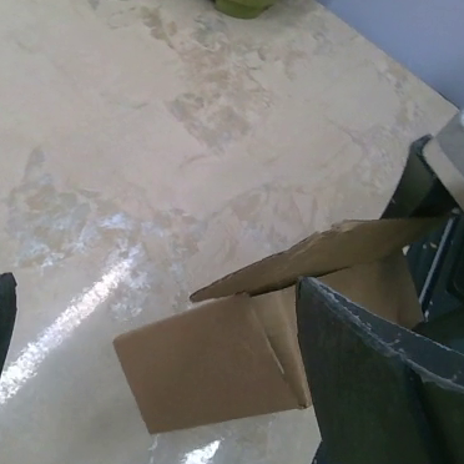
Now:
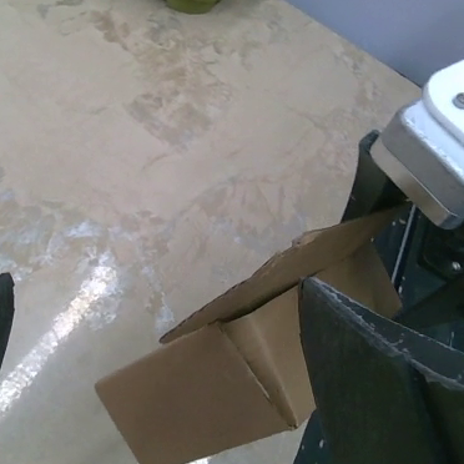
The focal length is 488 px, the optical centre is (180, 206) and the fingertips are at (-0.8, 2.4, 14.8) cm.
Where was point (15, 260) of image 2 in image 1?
[48, 244]
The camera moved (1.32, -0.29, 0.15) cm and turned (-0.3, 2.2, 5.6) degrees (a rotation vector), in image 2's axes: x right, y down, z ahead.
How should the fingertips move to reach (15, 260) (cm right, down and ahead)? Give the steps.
Same point in image 1: (48, 244)
Lens distortion: small
With the camera's turn undone = (48, 244) rotated by (0.3, -2.2, -5.6) degrees = (32, 256)
Parallax in x = 32 - 15 = 17 px
Pixels from centre = 32 - 180 = -148 px
Depth = (focal length × move right - pixels from centre × move ahead) / parallax = (488 × 1.32 - (-148) × 0.15) / 17 = (644.16 - (-22.2)) / 17 = 666.36 / 17 = 39.2 cm
Right of the camera = (x - centre x) × depth / focal length = (15 - 180) × 39.2 / 488 = -13.3 cm
Down from the camera = (y - centre y) × depth / focal length = (260 - 206) × 39.2 / 488 = 4.3 cm
Offset = (right, down, depth) - fingertips = (-13.3, 4.3, 39.2) - (-0.8, 2.4, 14.8) = (-12.5, 1.9, 24.4) cm
Between the fingers? no
